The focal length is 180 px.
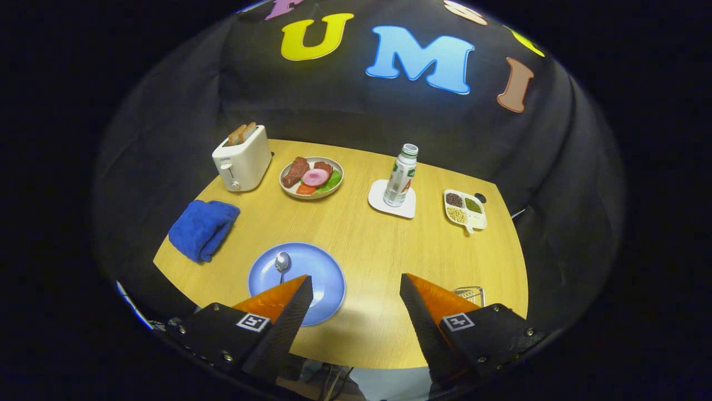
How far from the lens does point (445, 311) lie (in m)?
0.078

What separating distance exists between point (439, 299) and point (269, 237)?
0.386 metres

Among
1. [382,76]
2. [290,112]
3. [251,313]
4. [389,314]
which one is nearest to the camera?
[251,313]

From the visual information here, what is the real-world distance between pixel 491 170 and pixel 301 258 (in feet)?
2.551

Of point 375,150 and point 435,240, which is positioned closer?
point 435,240

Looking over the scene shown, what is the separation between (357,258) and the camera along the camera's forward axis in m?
0.372

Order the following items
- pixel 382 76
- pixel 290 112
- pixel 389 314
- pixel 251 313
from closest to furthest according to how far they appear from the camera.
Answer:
1. pixel 251 313
2. pixel 389 314
3. pixel 382 76
4. pixel 290 112

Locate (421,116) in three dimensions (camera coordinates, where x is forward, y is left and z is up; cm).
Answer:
(50.7, -20.0, 32.9)

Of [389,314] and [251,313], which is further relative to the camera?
[389,314]

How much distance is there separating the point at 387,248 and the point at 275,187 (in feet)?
1.225

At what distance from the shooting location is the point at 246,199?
44.3 cm

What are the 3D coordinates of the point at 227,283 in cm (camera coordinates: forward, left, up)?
(26.4, 29.1, -19.9)

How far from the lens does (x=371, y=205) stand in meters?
0.488

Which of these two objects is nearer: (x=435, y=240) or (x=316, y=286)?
(x=316, y=286)

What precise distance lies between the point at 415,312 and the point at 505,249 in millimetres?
532

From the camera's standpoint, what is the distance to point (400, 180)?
0.415 metres

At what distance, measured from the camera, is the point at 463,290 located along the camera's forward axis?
31.3cm

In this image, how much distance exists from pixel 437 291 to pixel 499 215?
61.9 centimetres

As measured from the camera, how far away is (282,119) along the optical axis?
1.983 feet

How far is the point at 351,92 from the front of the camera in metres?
0.479

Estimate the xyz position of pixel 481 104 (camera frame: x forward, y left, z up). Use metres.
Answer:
(0.394, -0.399, 0.373)

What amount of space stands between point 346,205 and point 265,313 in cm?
41.4

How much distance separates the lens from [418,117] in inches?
20.14
